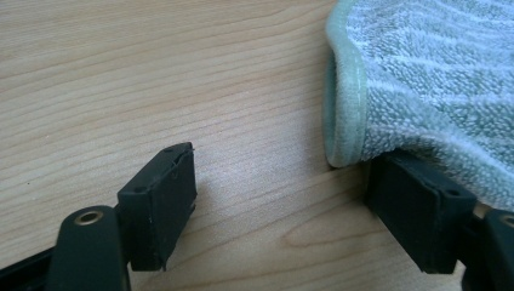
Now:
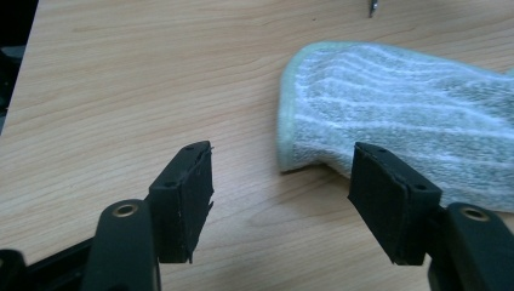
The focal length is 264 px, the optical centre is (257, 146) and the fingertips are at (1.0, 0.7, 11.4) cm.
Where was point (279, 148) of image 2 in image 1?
[343, 135]
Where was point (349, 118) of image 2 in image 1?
[440, 89]
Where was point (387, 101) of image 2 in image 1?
[502, 62]
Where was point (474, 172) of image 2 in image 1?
out of view
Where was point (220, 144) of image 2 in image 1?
[237, 125]
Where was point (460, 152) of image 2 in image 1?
out of view
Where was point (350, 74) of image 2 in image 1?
[435, 23]
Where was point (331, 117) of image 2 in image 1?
[411, 87]
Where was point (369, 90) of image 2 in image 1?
[468, 46]
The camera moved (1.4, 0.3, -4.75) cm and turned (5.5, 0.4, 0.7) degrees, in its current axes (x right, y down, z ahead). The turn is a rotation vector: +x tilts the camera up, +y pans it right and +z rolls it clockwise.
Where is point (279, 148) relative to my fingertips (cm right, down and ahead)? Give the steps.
Same point in image 1: (343, 135)
Lens distortion: small
Corrected for the turn = (343, 135) rotated by (-5.5, -0.4, -0.7) degrees = (341, 159)
Shift in x = 341 - 279 = 62 px
Pixels from centre = 341 - 257 = 84 px
Depth = (focal length * move right - pixels from centre * move ahead) / shift = (264 * 1.4 - 84 * (-4.75)) / 62 = (369.6 - (-399)) / 62 = 768.6 / 62 = 12.4 cm
Right of the camera = (x - centre x) * depth / focal length = (279 - 257) * 12.4 / 264 = 1.0 cm
Down from the camera = (y - centre y) * depth / focal length = (148 - 146) * 12.4 / 264 = 0.1 cm
Offset = (right, down, depth) - fingertips = (1.0, 0.1, 12.4) - (1.0, 0.7, 11.4) = (0.0, -0.6, 1.0) cm
Between the fingers? maybe
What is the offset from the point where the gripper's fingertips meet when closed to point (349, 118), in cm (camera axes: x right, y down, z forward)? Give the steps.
Same point in image 1: (440, 89)
Lens distortion: small
Corrected for the turn = (440, 89) rotated by (-5.5, -0.4, -0.7) degrees = (434, 113)
Shift in x = 434 - 349 = 85 px
Pixels from centre = 434 - 257 = 177 px
Depth = (focal length * move right - pixels from centre * move ahead) / shift = (264 * 1.4 - 177 * (-4.75)) / 85 = (369.6 - (-840.75)) / 85 = 1210.35 / 85 = 14.2 cm
Right of the camera = (x - centre x) * depth / focal length = (349 - 257) * 14.2 / 264 = 4.9 cm
Down from the camera = (y - centre y) * depth / focal length = (118 - 146) * 14.2 / 264 = -1.5 cm
Offset = (right, down, depth) - fingertips = (4.9, -1.5, 14.2) - (1.0, 0.7, 11.4) = (3.9, -2.2, 2.8) cm
Between the fingers? no
